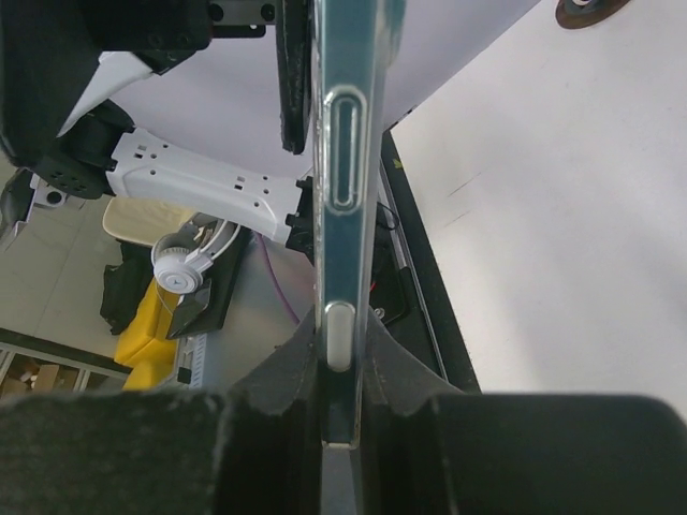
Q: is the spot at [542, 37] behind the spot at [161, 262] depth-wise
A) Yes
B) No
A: B) No
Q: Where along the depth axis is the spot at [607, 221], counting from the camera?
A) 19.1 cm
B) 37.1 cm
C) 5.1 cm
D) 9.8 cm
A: B) 37.1 cm
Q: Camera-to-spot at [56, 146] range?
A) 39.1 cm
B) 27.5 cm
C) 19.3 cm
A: A) 39.1 cm
